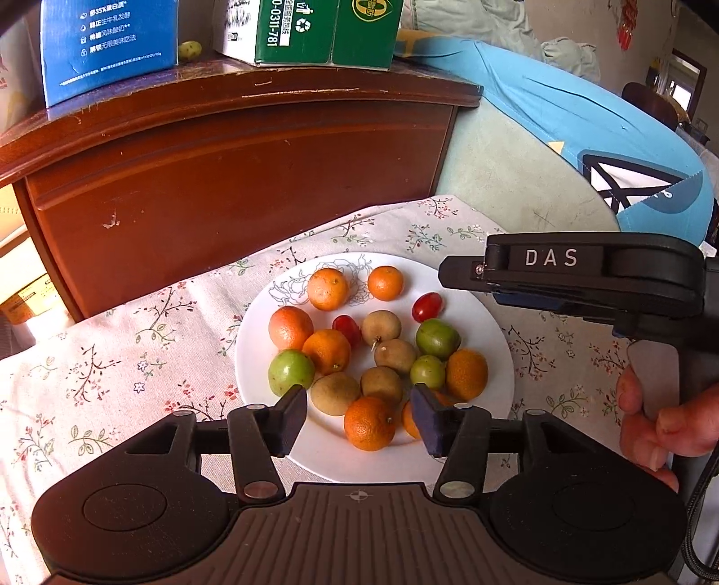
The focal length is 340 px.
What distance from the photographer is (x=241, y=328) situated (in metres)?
0.229

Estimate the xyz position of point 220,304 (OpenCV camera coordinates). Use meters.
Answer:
(-0.113, -0.005, 0.255)

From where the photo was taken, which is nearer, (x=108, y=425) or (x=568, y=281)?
(x=568, y=281)

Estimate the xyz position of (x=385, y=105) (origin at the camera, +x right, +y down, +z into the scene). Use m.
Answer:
(0.024, -0.198, 0.279)

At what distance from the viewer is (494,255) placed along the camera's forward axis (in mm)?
123

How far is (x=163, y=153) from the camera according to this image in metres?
0.192

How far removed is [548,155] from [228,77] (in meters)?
0.314

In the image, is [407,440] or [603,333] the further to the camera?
[603,333]

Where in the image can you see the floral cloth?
(112, 355)

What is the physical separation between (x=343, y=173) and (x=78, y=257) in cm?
25.8

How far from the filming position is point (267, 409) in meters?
0.099

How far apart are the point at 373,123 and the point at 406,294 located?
0.170 metres

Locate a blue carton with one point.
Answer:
(107, 40)

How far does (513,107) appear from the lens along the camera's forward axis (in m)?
0.297

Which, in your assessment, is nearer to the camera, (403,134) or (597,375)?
(597,375)

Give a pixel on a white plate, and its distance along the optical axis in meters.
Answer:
(492, 328), 0.261 meters

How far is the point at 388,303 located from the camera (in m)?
0.277

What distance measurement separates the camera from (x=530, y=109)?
0.925ft

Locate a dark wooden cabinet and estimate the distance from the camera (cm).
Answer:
(234, 171), 24.3 cm

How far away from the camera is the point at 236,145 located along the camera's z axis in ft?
0.744

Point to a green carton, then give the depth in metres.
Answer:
[314, 27], 0.173 metres

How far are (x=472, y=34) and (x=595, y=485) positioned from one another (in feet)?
2.292

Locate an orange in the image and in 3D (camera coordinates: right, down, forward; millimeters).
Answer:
[369,424], at (5, 62, 176)
